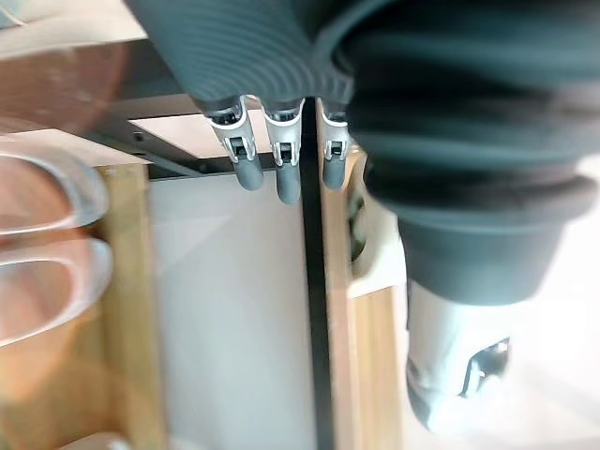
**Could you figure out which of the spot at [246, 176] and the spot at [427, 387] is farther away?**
The spot at [246, 176].

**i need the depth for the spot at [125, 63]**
13.9 centimeters.

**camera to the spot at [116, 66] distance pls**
13.9 centimeters.

